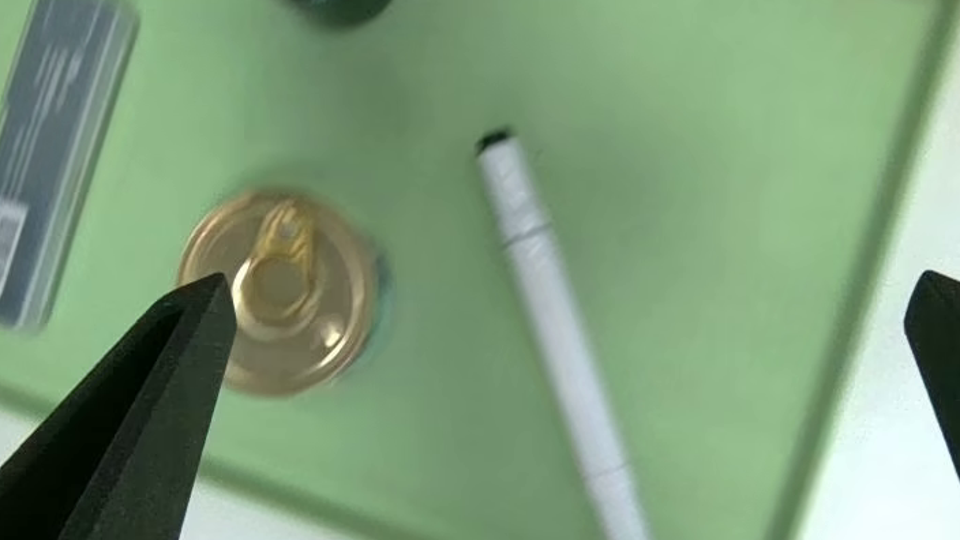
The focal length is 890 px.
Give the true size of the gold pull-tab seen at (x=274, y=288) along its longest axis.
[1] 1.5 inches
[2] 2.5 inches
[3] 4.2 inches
[1]

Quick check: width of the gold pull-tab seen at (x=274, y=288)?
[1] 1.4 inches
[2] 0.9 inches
[2]

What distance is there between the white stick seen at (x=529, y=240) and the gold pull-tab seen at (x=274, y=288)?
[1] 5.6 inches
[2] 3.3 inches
[2]

